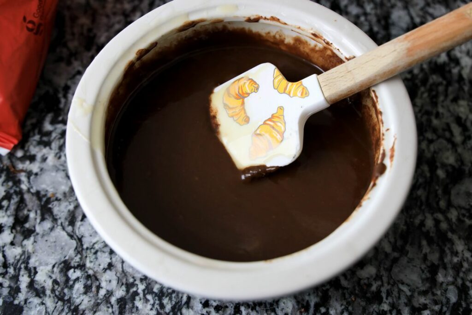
Checking: how far is the melted chocolate from my camera right now?
[A] 9.5 centimeters
[B] 15.7 centimeters
[C] 42.3 centimeters
[D] 25.7 centimeters
[C]
How far away from the viewer does the white spatula head sit?
[A] 42.7 centimeters
[B] 25.4 centimeters
[A]
what is distance of the spot at pixel (336, 202) to the camera
[A] 25.1 centimeters
[B] 15.0 centimeters
[C] 9.0 centimeters
[D] 41.9 centimeters
[D]
I want to know how far the spot at pixel (118, 226) is from the camera.
[A] 24.6 centimeters
[B] 37.3 centimeters
[B]
